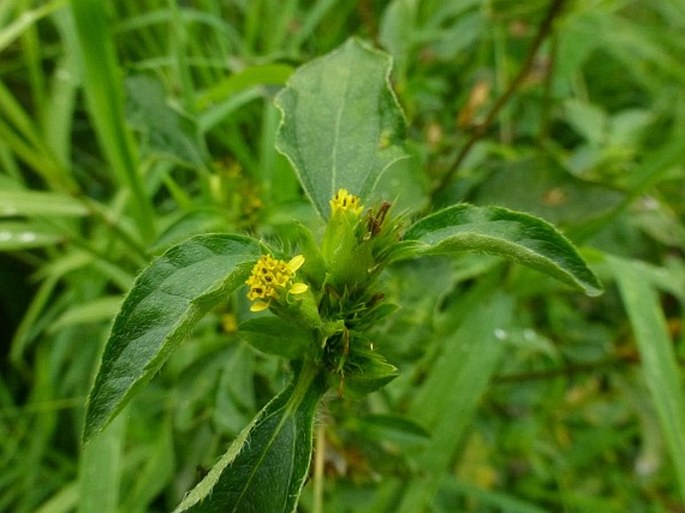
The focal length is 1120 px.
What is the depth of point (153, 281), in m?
0.151
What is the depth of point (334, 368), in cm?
16.6
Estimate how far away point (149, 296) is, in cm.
15.0
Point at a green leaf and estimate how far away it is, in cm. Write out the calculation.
Pixel: (164, 316)
Endpoints: (84, 438), (230, 236)
Size in the image = √((230 − 84)² + (438 − 236)²) = 249 px
True size ≈ 3.3 cm
Depth = focal length × true size / size in the image = 1120 × 3.3 / 249 = 14.8 cm
